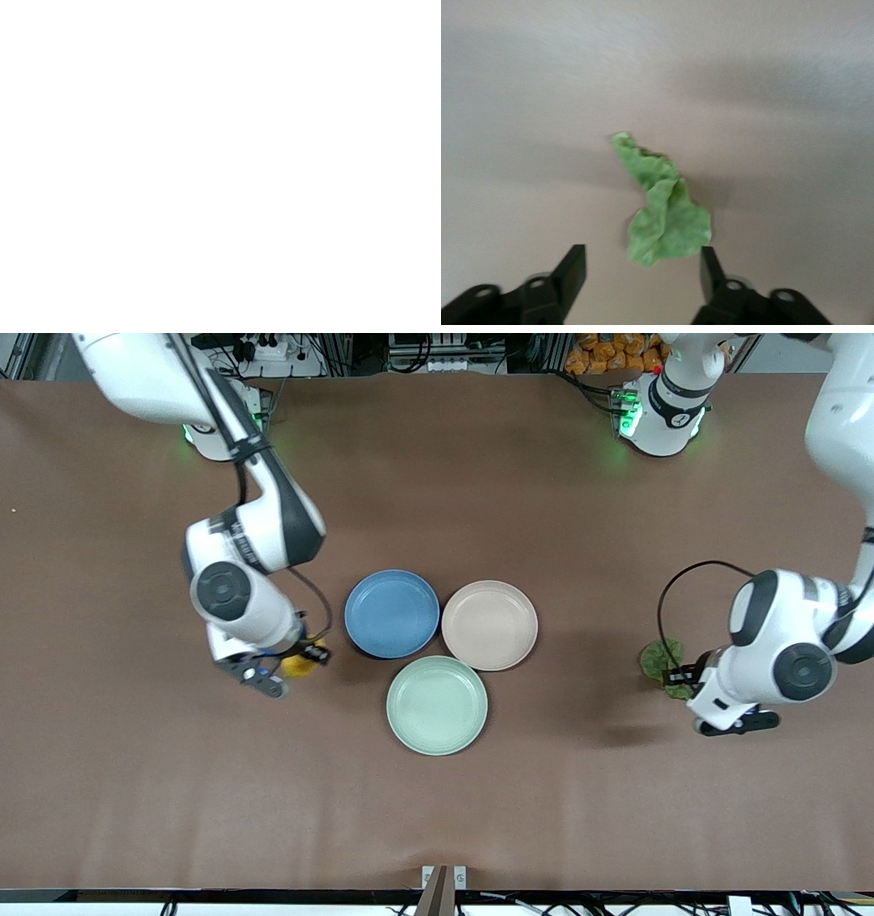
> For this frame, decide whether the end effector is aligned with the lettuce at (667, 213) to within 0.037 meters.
Yes.
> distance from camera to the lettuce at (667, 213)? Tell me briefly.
0.256 meters, roughly.
